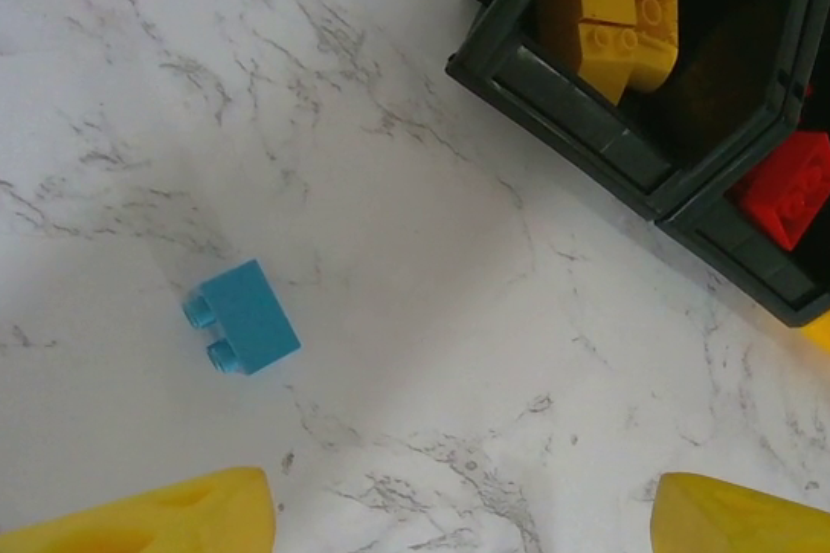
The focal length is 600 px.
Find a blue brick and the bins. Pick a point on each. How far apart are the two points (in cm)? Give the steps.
Blue brick: pixel (240, 318), depth ~ 18.2 cm
Bins: pixel (688, 182), depth ~ 25.9 cm
Offset in the image plane ~ 17.7 cm
Depth offset = 25.9 - 18.2 = 7.7 cm
Distance = sqrt(offset in the image plane**2 + depth offset**2) = sqrt(17.7**2 + 7.7**2) = 19.3 cm
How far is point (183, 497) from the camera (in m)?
0.08
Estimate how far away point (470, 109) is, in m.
0.26
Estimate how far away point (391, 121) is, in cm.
24.3
